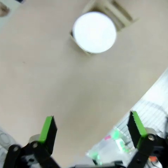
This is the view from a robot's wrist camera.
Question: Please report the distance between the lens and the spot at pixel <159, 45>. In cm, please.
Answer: roughly 43.3 centimetres

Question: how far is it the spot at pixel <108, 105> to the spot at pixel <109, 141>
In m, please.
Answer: roughly 0.286 metres

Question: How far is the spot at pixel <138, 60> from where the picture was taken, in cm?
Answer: roughly 44.2 centimetres

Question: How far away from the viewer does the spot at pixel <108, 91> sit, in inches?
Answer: roughly 18.1 inches

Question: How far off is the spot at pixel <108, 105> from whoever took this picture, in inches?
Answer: roughly 18.5 inches

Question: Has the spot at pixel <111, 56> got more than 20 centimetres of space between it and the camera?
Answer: yes

